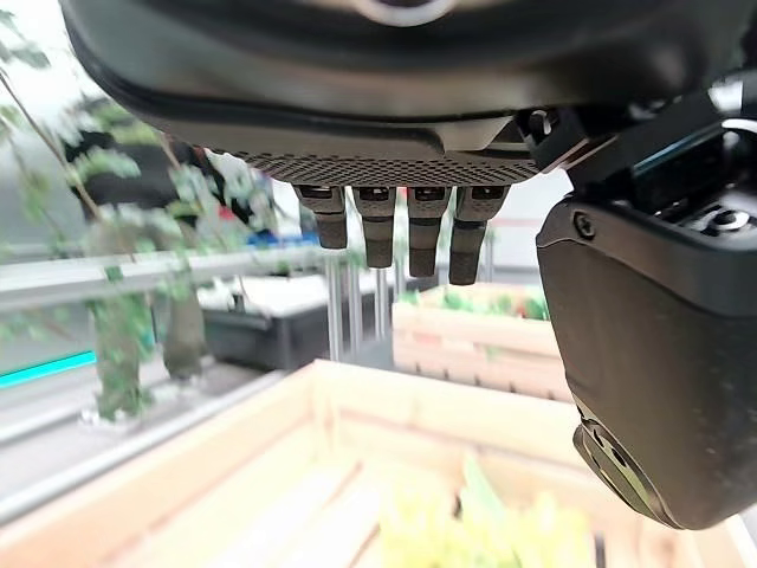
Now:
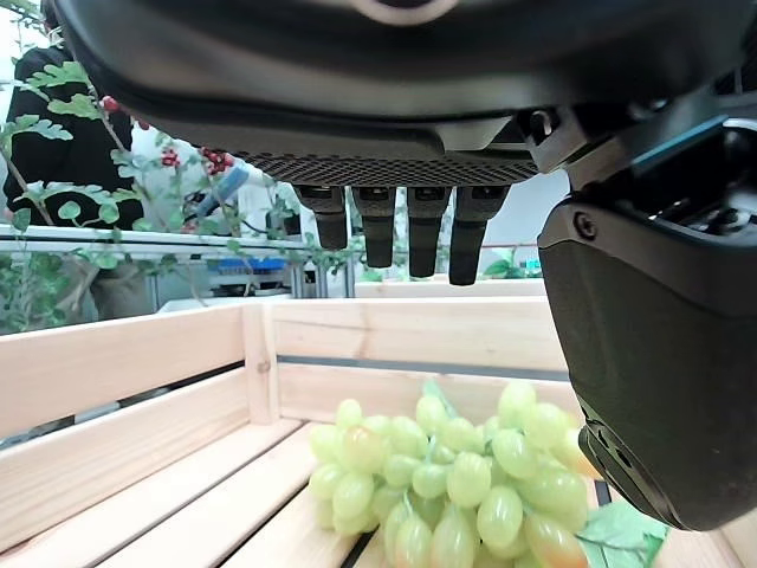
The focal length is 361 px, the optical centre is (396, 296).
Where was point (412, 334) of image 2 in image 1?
[454, 416]
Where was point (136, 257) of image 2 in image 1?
[199, 279]
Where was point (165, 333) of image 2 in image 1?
[263, 416]
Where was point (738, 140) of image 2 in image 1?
on the gripper
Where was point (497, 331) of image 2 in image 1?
[525, 427]
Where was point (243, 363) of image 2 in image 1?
[313, 419]
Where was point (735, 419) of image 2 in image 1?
on the gripper
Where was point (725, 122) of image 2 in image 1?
on the gripper
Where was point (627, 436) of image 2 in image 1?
on the gripper
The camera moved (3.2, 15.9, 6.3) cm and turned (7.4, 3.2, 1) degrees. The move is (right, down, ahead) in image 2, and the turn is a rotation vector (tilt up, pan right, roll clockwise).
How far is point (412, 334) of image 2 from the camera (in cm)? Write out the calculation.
In image 1: (454, 416)
Lens distortion: small
With the camera's turn undone = (454, 416) rotated by (-7.4, -3.2, -1) degrees = (439, 468)
Disparity in y = 468 − 334 = 134 px
Pixels from centre = 468 − 296 = 172 px
Depth = (focal length × move down − pixels from centre × move ahead) / disparity = (361 × 15.9 − 172 × 6.3) / 134 = (5739.9 − 1083.6) / 134 = 4656.3 / 134 = 34.7 cm
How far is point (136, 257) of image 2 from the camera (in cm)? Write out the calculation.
In image 1: (199, 279)
Lens distortion: small
With the camera's turn undone = (199, 279) rotated by (-7.4, -3.2, -1) degrees = (171, 330)
Disparity in y = 330 − 257 = 73 px
Pixels from centre = 330 − 296 = 34 px
Depth = (focal length × move down − pixels from centre × move ahead) / disparity = (361 × 15.9 − 34 × 6.3) / 73 = (5739.9 − 214.2) / 73 = 5525.7 / 73 = 75.7 cm
